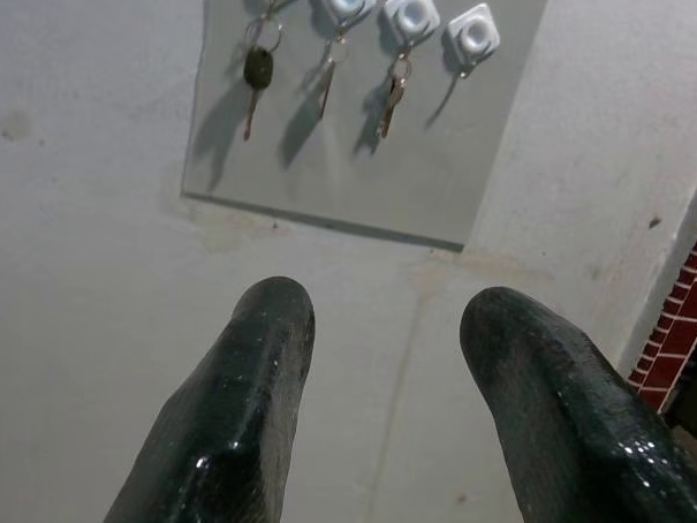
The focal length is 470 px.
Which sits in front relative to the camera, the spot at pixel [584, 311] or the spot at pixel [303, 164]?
The spot at pixel [303, 164].
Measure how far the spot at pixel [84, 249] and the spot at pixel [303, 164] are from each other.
8.8 inches.
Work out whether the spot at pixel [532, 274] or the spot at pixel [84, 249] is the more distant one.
The spot at pixel [532, 274].
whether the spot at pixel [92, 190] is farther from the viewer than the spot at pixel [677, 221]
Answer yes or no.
No.
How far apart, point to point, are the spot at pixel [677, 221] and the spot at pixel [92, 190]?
24.5 inches.
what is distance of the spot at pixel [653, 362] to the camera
22.1 inches.
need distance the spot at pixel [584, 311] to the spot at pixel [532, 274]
3.7 inches.
